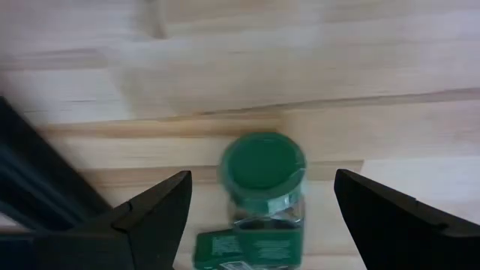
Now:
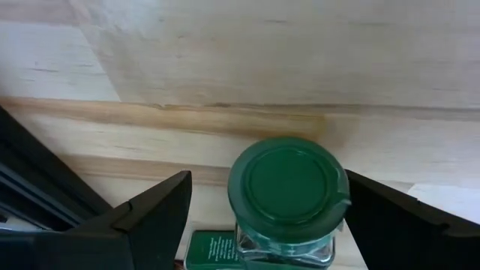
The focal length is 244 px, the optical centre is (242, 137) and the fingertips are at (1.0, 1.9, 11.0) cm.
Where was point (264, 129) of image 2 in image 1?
[241, 128]
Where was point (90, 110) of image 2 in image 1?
[108, 129]
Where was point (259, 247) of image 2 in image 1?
[246, 215]
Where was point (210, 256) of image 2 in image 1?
[213, 253]
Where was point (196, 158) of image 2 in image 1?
[190, 160]
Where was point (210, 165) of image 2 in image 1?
[202, 164]
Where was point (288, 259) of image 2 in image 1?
[269, 220]
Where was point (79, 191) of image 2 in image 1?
[95, 203]
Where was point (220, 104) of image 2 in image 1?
[206, 113]
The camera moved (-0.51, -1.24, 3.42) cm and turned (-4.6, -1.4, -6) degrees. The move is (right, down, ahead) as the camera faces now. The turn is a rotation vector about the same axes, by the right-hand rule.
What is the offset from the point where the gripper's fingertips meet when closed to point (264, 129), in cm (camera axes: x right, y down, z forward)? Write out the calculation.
Same point in image 1: (241, 128)
Lens distortion: small
Corrected for the turn = (241, 128) rotated by (4.6, 1.4, 6) degrees = (249, 109)
Shift in y = 109 - 129 = -20 px
Pixels from centre = 109 - 137 = -28 px
Depth = (focal length * move down - pixels from centre * move ahead) / shift = (244 * (-1.24) - (-28) * 3.42) / (-20) = (-302.56 - (-95.76)) / (-20) = -206.8 / (-20) = 10.3 cm
Right of the camera = (x - centre x) * depth / focal length = (264 - 242) * 10.3 / 244 = 0.9 cm
Down from the camera = (y - centre y) * depth / focal length = (129 - 137) * 10.3 / 244 = -0.3 cm
From the fingertips = (right, down, depth) - fingertips = (0.9, -0.3, 10.3) - (1.0, 1.9, 11.0) = (-0.1, -2.2, -0.7) cm
Between the fingers? no
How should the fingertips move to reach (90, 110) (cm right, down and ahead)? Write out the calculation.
Same point in image 1: (108, 129)
Lens distortion: small
Corrected for the turn = (108, 129) rotated by (4.6, 1.4, 6) degrees = (117, 96)
Shift in x = 117 - 90 = 27 px
Pixels from centre = 117 - 242 = -125 px
Depth = (focal length * move right - pixels from centre * move ahead) / shift = (244 * (-0.51) - (-125) * 3.42) / 27 = (-124.44 - (-427.5)) / 27 = 303.06 / 27 = 11.2 cm
Right of the camera = (x - centre x) * depth / focal length = (90 - 242) * 11.2 / 244 = -7.0 cm
Down from the camera = (y - centre y) * depth / focal length = (110 - 137) * 11.2 / 244 = -1.2 cm
From the fingertips = (right, down, depth) - fingertips = (-7.0, -1.2, 11.2) - (1.0, 1.9, 11.0) = (-8.0, -3.1, 0.2) cm
Between the fingers? no
